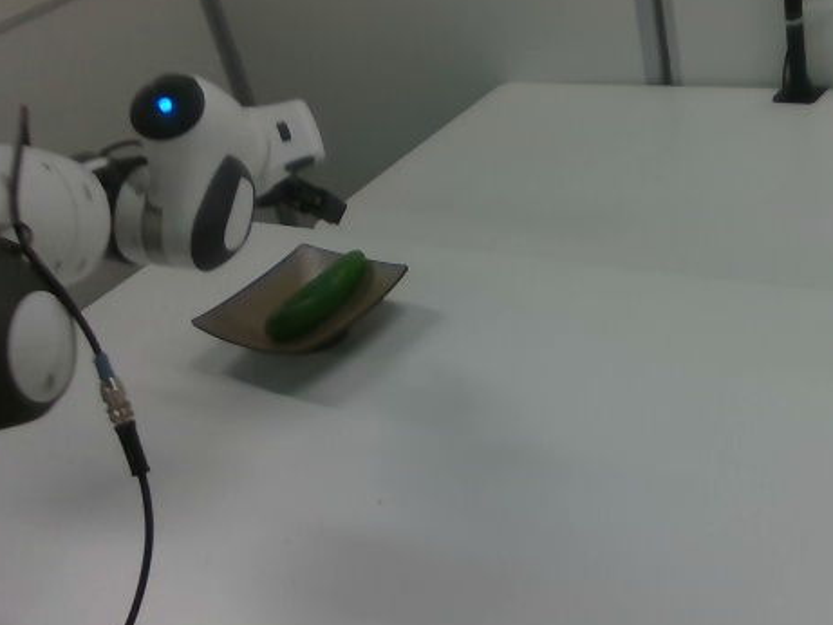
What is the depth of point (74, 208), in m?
0.792
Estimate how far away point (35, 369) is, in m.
0.653
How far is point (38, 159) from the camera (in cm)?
78.3
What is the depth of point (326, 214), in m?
1.243
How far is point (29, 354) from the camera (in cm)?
64.9
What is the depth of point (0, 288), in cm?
64.7
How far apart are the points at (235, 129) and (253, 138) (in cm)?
5.0
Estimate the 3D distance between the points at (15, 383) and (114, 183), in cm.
42.5
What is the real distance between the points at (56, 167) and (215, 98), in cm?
23.9
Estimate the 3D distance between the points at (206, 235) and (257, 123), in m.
0.153
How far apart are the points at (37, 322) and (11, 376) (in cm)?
3.6
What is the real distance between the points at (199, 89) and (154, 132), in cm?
5.7
